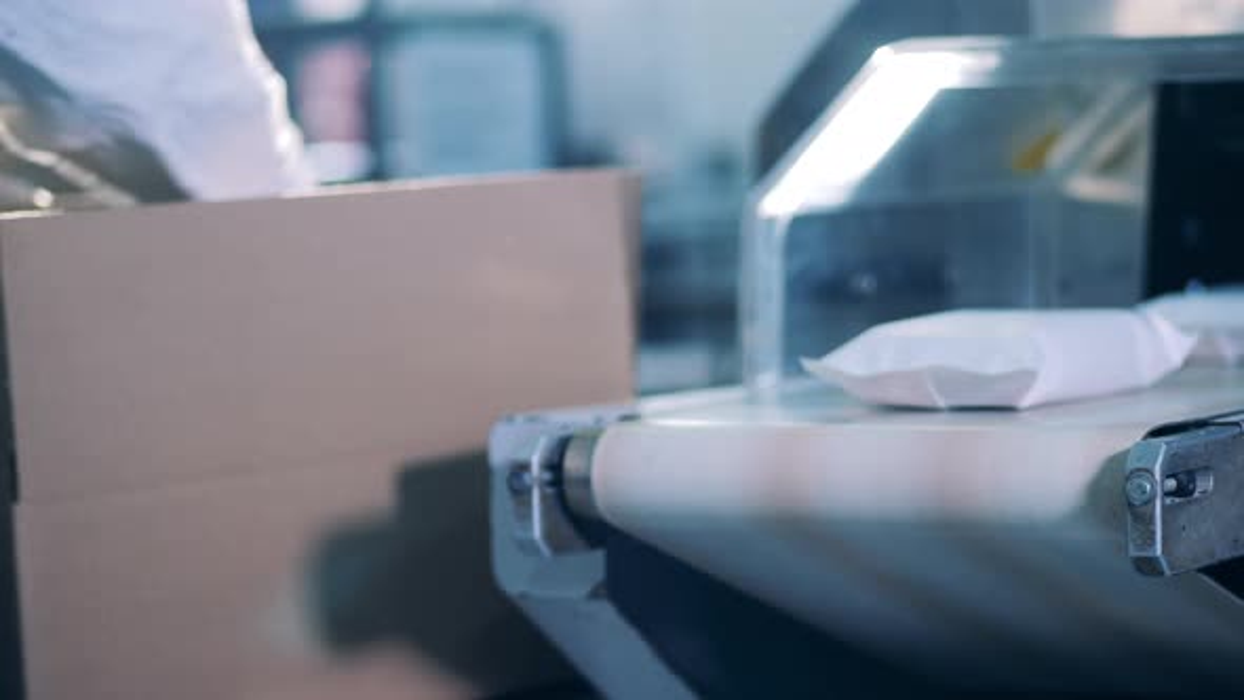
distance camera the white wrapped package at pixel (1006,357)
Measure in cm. 115 cm.
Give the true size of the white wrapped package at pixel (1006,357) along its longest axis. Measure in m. That's around 0.18 m.
